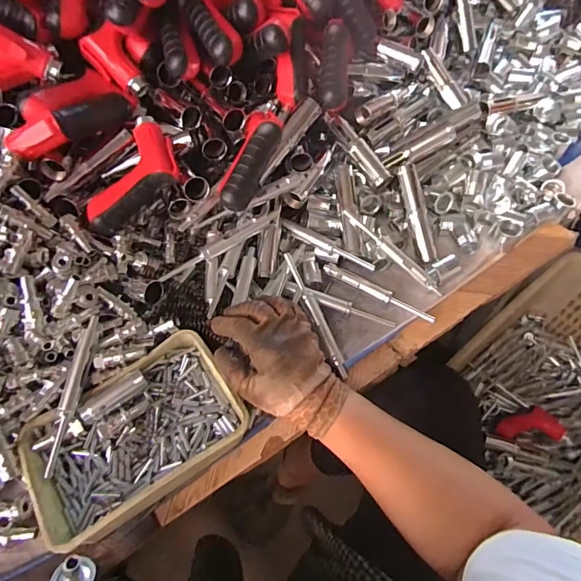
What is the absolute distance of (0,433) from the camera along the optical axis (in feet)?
1.348

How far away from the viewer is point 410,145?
1.856ft

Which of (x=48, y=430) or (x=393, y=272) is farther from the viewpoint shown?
(x=393, y=272)

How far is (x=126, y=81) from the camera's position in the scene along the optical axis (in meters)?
0.507

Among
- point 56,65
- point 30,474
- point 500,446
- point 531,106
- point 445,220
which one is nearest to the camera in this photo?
point 30,474

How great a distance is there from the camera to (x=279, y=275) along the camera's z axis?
49.8 centimetres

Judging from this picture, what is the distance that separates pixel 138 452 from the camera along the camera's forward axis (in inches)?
16.74

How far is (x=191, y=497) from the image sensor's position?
41.7cm

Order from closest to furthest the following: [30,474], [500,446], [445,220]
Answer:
1. [30,474]
2. [445,220]
3. [500,446]

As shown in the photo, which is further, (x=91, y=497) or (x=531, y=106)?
(x=531, y=106)

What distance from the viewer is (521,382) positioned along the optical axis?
939mm

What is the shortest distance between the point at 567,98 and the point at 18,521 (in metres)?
0.882

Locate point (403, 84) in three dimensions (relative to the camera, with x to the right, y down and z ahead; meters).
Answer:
(0.166, -0.304, 0.623)

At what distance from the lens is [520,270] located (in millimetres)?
546

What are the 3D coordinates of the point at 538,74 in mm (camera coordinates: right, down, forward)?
(381, -332, 650)

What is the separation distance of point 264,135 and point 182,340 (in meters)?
0.246

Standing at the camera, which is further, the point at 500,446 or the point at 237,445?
the point at 500,446

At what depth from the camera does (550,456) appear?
2.621ft

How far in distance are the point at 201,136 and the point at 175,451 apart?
364 mm

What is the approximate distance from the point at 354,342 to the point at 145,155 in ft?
1.053

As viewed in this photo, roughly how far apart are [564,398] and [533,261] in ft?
1.749

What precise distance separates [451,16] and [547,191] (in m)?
0.322

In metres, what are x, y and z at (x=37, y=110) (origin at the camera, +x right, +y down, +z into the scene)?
(-0.271, -0.193, 0.453)
